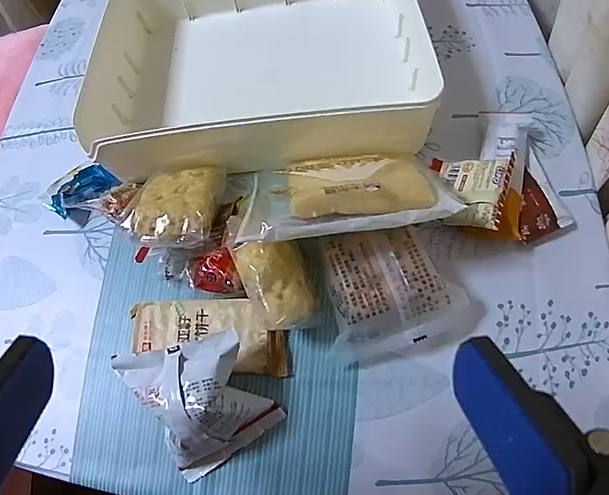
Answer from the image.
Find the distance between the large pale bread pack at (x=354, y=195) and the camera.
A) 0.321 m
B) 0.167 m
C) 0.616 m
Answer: A) 0.321 m
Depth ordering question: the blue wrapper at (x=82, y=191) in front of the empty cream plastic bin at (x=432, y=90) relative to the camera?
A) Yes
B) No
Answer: B) No
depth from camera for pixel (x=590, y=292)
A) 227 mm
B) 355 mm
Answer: B) 355 mm
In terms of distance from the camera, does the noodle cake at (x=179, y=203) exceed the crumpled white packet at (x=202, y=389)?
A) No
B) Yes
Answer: B) Yes
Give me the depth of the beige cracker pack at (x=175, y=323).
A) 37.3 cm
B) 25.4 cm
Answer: A) 37.3 cm
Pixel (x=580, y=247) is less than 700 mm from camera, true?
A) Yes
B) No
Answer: A) Yes
